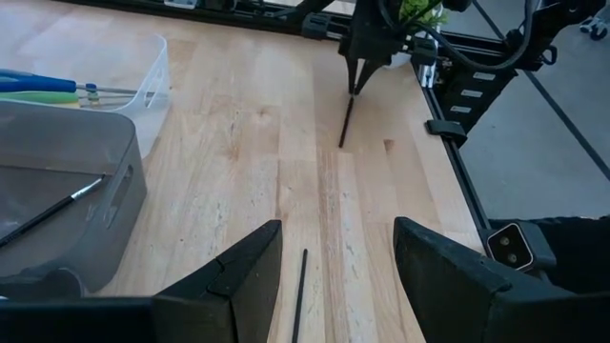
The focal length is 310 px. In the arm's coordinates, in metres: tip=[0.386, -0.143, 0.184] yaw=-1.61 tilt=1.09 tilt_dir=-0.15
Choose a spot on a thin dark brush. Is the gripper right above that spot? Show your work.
Thin dark brush: pixel (300, 295)
Spot straight below the gripper: below the image
Error right in the image ≈ 0.019 m
Error up in the image ≈ 0.043 m
Image right, in the arm's axes = (cos(yaw), sin(yaw)) = (cos(-1.61), sin(-1.61)) = (-0.039, -0.999)
Image up, in the arm's axes = (-sin(yaw), cos(yaw)) = (0.999, -0.039)
Move = error right * image right + error up * image up = 0.019 * (-0.039, -0.999) + 0.043 * (0.999, -0.039) = (0.042, -0.021) m
Target = tip + move = (0.386, -0.143) + (0.042, -0.021) = (0.428, -0.164) m
Distance to move = sqrt(0.042^2 + (-0.021)^2) = 0.047 m
Lined up (within 0.02 m)? 0.047 >= 0.02, so no
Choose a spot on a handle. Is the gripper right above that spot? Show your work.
Handle: pixel (345, 120)
Spot straight below the gripper: below the image
Error right in the image ≈ 0.077 m
Error up in the image ≈ 0.284 m
Image right, in the arm's axes = (cos(yaw), sin(yaw)) = (cos(-1.61), sin(-1.61)) = (-0.039, -0.999)
Image up, in the arm's axes = (-sin(yaw), cos(yaw)) = (0.999, -0.039)
Move = error right * image right + error up * image up = 0.077 * (-0.039, -0.999) + 0.284 * (0.999, -0.039) = (0.281, -0.088) m
Target = tip + move = (0.386, -0.143) + (0.281, -0.088) = (0.667, -0.231) m
Distance to move = sqrt(0.281^2 + (-0.088)^2) = 0.294 m
Lined up (within 0.02 m)? 0.294 >= 0.02, so no
